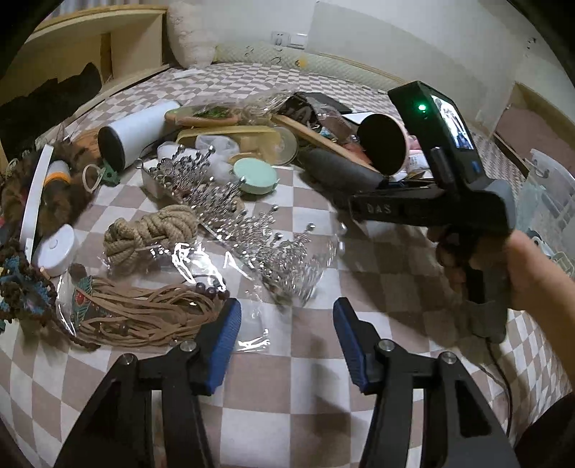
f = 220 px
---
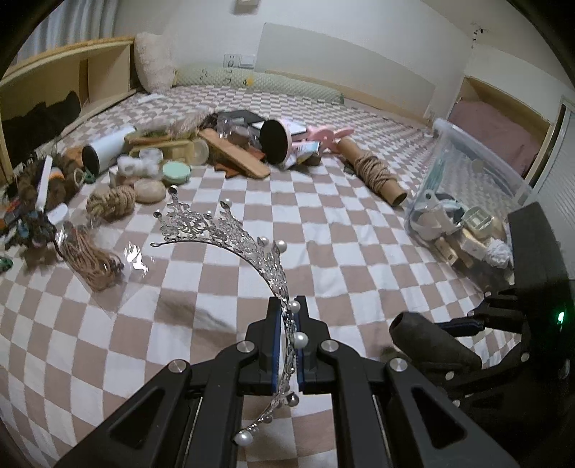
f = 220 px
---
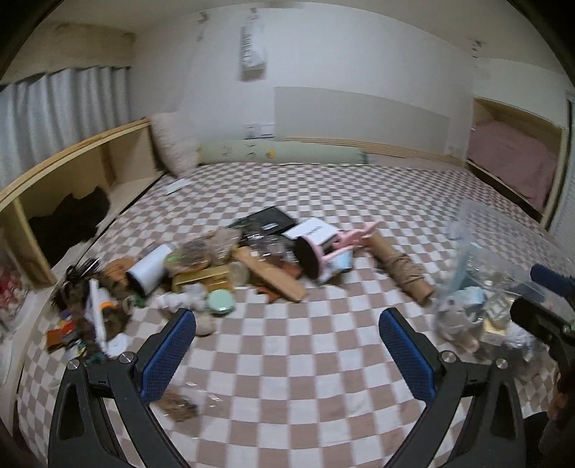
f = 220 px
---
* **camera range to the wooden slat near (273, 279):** 17 inches
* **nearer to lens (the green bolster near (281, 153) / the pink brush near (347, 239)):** The pink brush
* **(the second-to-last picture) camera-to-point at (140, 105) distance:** 22 inches
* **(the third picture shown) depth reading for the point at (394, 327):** 4 inches
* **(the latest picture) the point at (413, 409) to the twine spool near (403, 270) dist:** 11 inches
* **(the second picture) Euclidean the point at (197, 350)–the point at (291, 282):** 5 inches
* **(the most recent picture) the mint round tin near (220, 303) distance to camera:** 15 inches
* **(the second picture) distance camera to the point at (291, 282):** 9 inches
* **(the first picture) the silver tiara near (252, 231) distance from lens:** 7 inches
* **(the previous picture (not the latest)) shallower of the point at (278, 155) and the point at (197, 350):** The point at (197, 350)
